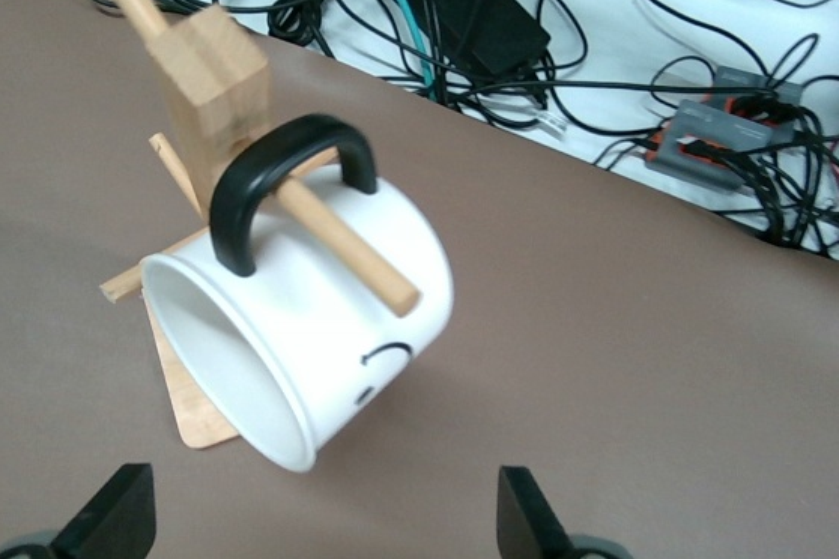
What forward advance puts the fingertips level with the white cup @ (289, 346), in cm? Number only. 1.9
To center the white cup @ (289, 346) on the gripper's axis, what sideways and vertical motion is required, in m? left by 0.012, up by 0.040
